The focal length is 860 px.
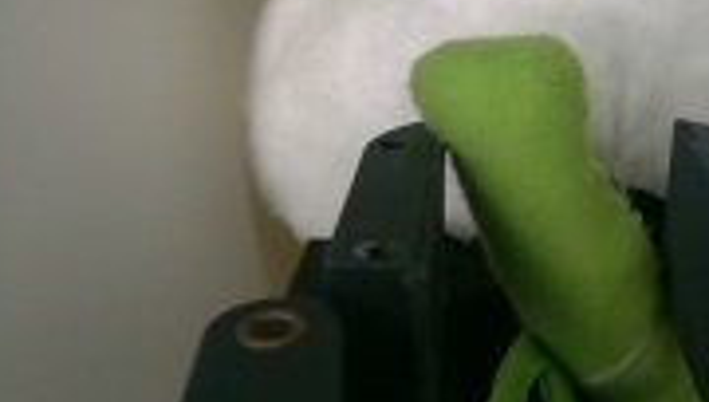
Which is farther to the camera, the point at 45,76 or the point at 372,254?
the point at 45,76

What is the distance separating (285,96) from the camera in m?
0.153

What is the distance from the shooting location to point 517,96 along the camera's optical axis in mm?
92

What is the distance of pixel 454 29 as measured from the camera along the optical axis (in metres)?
0.135

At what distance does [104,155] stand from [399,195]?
0.081 m

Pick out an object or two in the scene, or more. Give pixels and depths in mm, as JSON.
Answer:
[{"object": "green bamboo stalk", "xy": [553, 195], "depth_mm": 93}]

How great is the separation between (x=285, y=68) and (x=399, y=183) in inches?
2.87

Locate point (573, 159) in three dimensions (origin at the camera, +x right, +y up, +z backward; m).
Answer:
(0.024, 0.005, -0.093)

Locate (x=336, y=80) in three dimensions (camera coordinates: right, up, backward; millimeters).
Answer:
(-2, 20, -139)

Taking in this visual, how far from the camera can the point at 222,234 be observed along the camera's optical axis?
17.5 centimetres

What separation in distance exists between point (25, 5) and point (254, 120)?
0.045m

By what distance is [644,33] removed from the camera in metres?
0.114

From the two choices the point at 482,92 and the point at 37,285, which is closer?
the point at 482,92

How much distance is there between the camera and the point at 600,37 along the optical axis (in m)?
0.119

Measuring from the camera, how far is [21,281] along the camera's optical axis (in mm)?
133

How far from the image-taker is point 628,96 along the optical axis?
0.114 meters
